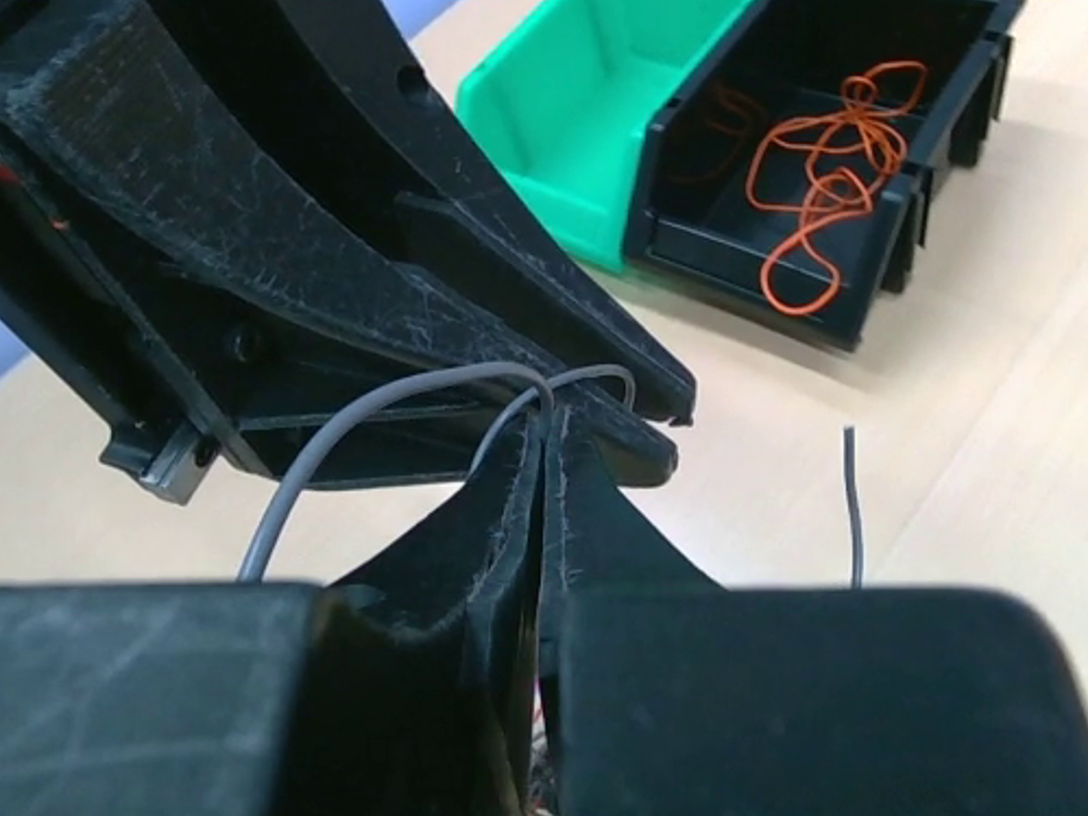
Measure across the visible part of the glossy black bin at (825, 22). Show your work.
Actual span ≈ 12.3 cm
Edge pixels: (692, 74), (940, 181)
Apparent span = sqrt((940 - 692)^2 + (181 - 74)^2) = 270 px
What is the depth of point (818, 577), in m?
0.327
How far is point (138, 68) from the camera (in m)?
0.106
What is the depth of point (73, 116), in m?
0.099
